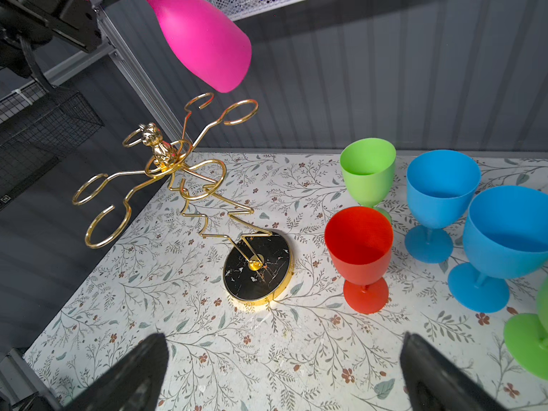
Prompt: A tray lid slides in from the camera's right side. Which is hidden first: the blue cup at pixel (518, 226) or the red goblet? Answer in JSON.
Response: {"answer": "the blue cup"}

Prompt: If the left half of the photo were blacked out, could you still see the red goblet? Answer in JSON.
Response: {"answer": "yes"}

